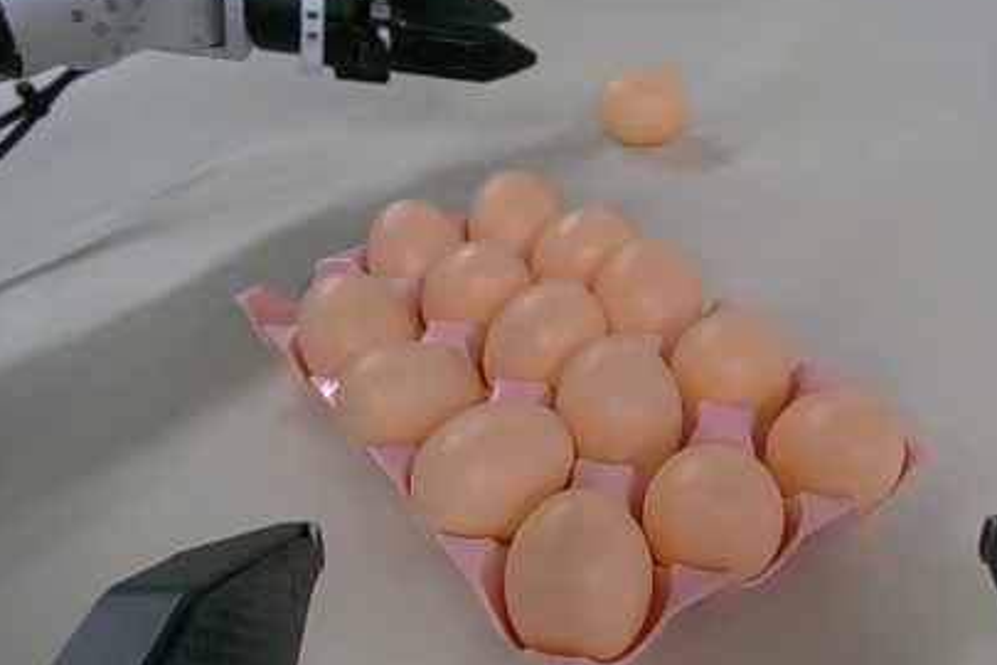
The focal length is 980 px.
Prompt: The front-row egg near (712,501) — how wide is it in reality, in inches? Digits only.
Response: 1.5

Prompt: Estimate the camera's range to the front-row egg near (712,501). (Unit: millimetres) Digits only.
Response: 268

